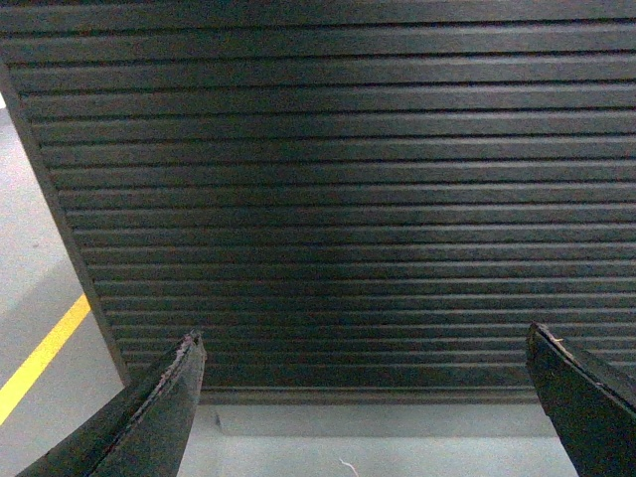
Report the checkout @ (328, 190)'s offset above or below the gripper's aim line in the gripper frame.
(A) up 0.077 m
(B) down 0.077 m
(B) down 0.077 m
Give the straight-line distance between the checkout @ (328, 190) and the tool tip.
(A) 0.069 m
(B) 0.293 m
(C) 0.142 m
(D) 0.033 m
(B) 0.293 m
